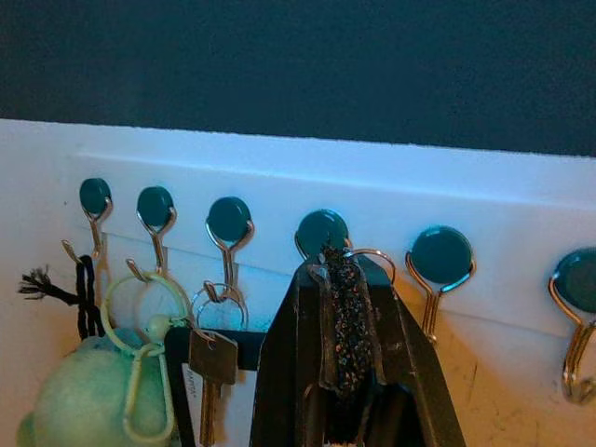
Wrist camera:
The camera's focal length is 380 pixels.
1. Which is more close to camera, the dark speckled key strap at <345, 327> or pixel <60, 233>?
dark speckled key strap at <345, 327>
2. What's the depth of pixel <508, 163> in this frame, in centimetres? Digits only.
11.3
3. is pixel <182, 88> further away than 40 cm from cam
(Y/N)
N
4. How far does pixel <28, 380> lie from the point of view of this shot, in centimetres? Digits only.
23.1
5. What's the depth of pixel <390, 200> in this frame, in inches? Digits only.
5.1
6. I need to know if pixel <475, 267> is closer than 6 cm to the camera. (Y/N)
N
